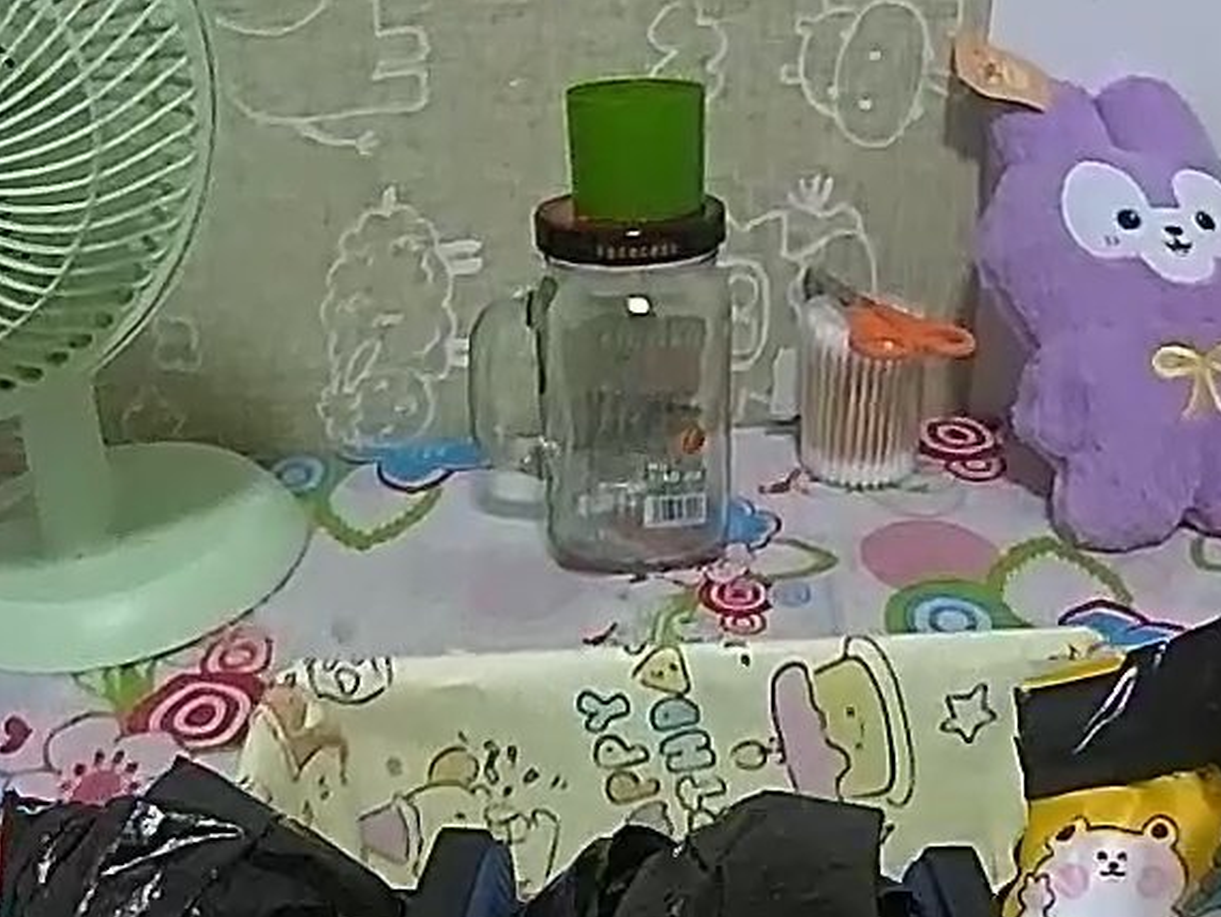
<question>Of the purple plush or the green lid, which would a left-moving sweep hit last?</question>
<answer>the green lid</answer>
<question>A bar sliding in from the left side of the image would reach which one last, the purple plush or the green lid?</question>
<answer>the purple plush</answer>
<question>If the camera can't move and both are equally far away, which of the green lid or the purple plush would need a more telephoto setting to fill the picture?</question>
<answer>the green lid</answer>
